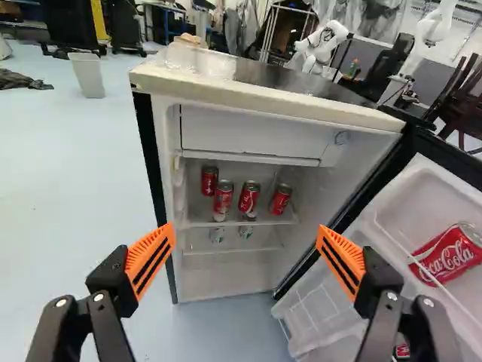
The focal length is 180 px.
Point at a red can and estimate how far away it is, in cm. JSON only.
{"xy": [283, 191], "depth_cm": 57.9}
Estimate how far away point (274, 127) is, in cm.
36.4
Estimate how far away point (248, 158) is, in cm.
41.3
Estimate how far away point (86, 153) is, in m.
1.235
